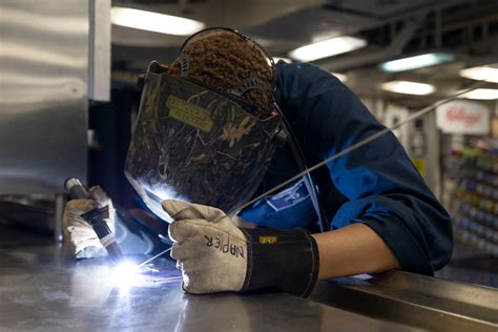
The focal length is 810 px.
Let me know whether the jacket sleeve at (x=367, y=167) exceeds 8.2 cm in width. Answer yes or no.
Yes

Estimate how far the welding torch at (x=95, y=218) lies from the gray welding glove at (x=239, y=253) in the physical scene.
36 cm

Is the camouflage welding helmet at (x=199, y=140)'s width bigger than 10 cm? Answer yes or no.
Yes

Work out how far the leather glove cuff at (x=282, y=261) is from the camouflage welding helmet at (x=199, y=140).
23 cm

